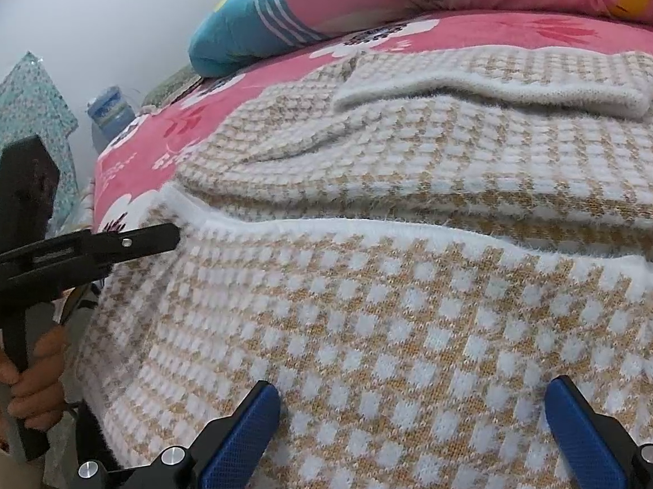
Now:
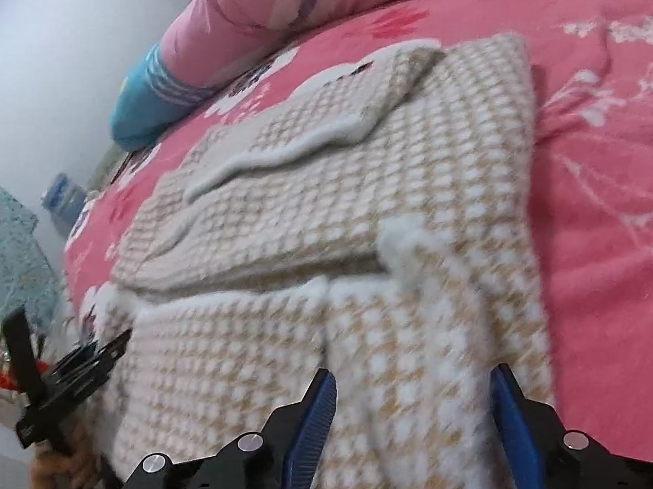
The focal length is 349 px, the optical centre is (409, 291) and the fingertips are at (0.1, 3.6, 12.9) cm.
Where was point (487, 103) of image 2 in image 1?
out of view
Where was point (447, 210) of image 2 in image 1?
out of view
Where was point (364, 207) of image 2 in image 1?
out of view
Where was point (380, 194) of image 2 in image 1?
out of view
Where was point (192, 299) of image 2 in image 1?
[376, 223]
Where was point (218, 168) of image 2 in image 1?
[408, 78]
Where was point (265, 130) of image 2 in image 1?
[482, 62]
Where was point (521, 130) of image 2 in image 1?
out of view
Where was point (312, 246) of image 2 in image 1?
[645, 208]
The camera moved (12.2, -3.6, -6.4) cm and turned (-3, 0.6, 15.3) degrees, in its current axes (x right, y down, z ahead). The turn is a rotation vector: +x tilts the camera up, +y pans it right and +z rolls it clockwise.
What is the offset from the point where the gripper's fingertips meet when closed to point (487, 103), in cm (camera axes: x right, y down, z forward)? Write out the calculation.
Same point in image 1: out of view, so can't triangulate
Depth by eye ≈ 17.2 cm
Right of the camera ≈ 4.4 cm
Down from the camera ≈ -10.5 cm
Offset = (right, down, depth) - fingertips = (4.4, -10.5, 17.2) - (0.1, 3.6, 12.9) = (4.3, -14.1, 4.3) cm
Between the fingers? no
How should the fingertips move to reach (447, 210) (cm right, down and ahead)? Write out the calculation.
Same point in image 1: out of view, so can't triangulate
Depth by eye ≈ 15.0 cm
Right of the camera = (x - centre x) * depth / focal length = (447 - 409) * 15.0 / 349 = 1.6 cm
Down from the camera = (y - centre y) * depth / focal length = (210 - 291) * 15.0 / 349 = -3.5 cm
Offset = (right, down, depth) - fingertips = (1.6, -3.5, 15.0) - (0.1, 3.6, 12.9) = (1.5, -7.1, 2.1) cm
Between the fingers? no
